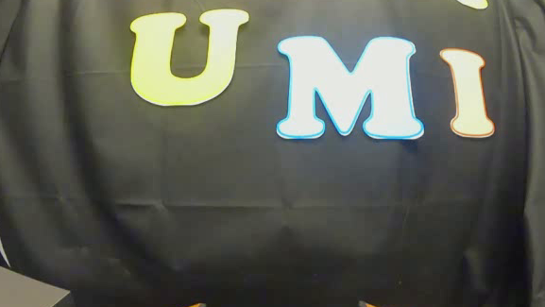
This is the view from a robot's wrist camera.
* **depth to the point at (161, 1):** 75.8 cm
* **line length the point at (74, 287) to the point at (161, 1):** 98.2 cm
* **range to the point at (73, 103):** 70.8 cm
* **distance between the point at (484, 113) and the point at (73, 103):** 112.0 cm
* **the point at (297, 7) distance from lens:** 75.8 cm
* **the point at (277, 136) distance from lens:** 72.9 cm
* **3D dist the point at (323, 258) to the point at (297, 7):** 75.5 cm
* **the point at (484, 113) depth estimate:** 70.7 cm
